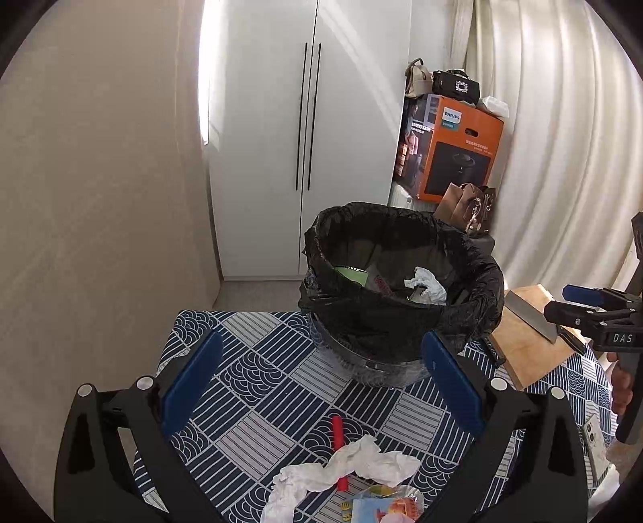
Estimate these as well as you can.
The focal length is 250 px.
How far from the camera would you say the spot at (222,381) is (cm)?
30.5 cm
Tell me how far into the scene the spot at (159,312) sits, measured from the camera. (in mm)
651 mm
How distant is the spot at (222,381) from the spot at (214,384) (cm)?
1.3 cm
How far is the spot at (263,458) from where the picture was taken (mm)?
223 mm
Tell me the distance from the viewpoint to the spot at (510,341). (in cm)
36.4 cm
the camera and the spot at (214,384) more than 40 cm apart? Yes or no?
No
